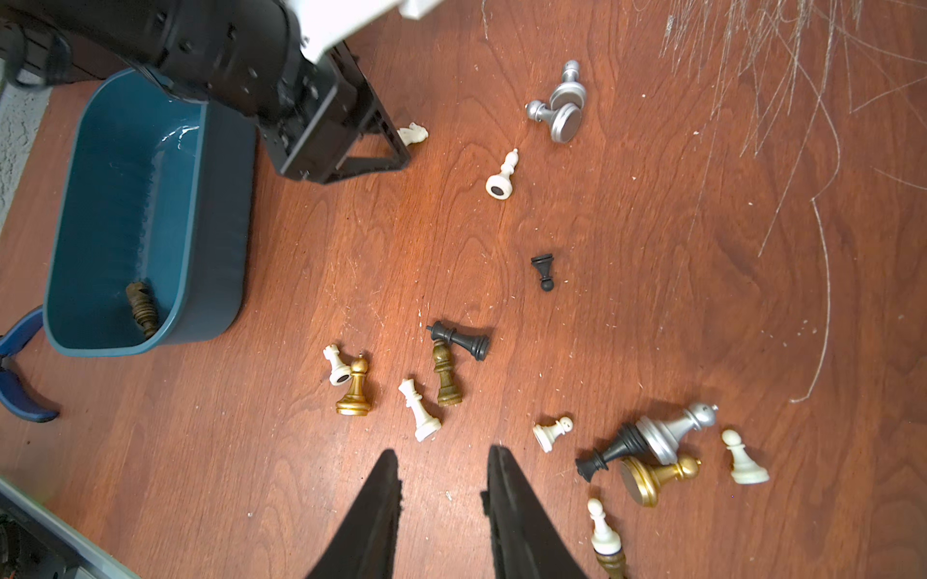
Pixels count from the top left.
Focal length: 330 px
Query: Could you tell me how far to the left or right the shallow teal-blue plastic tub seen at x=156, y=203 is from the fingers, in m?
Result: 0.316 meters left, roughly.
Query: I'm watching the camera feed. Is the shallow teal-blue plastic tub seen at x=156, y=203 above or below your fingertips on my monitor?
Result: The shallow teal-blue plastic tub seen at x=156, y=203 appears above the fingertips in the image.
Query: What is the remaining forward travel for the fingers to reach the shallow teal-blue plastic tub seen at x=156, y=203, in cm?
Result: 28.2 centimeters or so.
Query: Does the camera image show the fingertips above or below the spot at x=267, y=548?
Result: In the camera image, the fingertips are above the spot at x=267, y=548.
